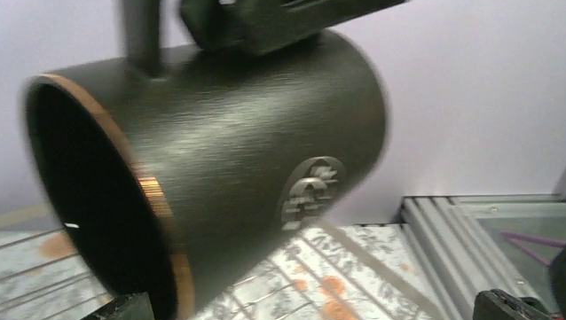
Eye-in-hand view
Please tell me whether the surface at (448, 184) or the surface at (354, 115) is farther from the camera.
Answer: The surface at (448, 184).
How far from the camera would you say the surface at (30, 133) is in inches?
Answer: 4.5 in.
How far is the surface at (126, 255) from me, looking through this camera in inches?
Answer: 5.6 in.
Please compute the straight-line distance between the surface at (307, 130) and the surface at (291, 308). Report lengths in inches.
Answer: 13.2 in.
The surface at (291, 308) is it farther from camera than the surface at (307, 130)? Answer yes or no.
Answer: Yes.
Give me the depth of the surface at (96, 258). Report lengths in inches.
Answer: 5.3 in.
